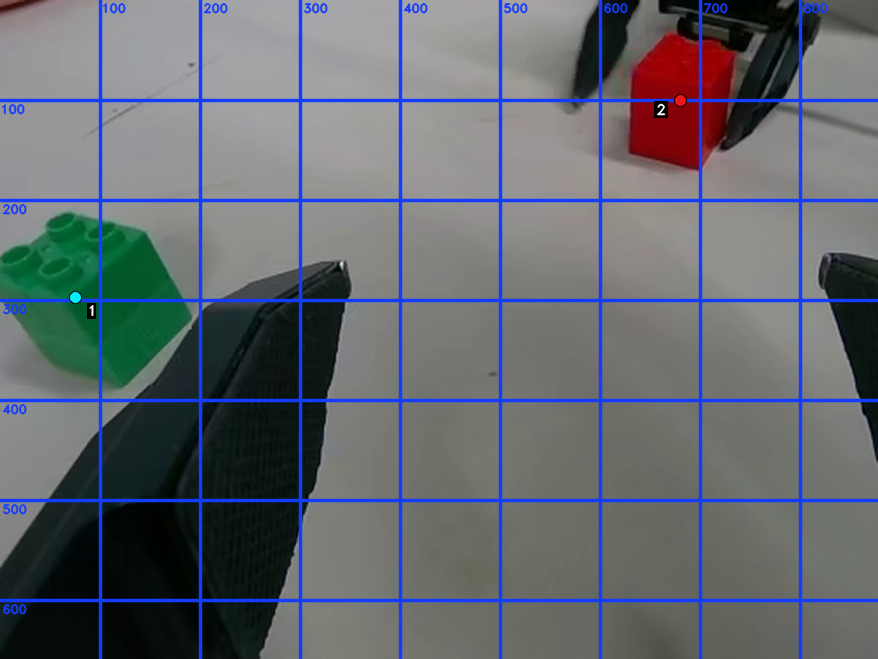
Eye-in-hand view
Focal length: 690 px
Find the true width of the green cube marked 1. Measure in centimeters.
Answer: 4
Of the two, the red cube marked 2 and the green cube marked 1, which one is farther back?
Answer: red cube
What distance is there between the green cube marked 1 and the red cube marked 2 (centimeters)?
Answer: 20
